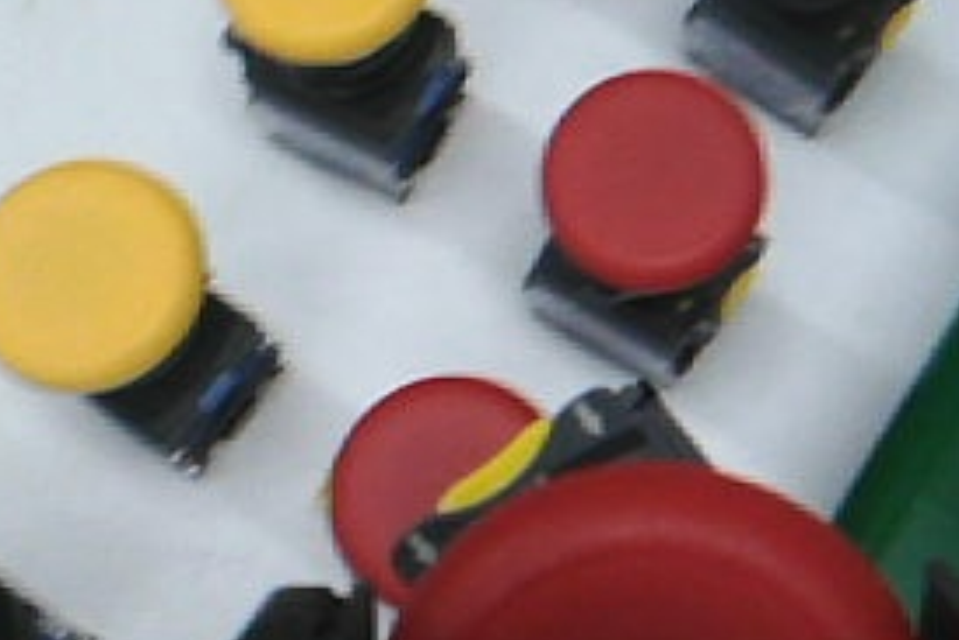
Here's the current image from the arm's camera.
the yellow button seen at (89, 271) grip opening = 0.038m.
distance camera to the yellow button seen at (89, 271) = 0.279m.
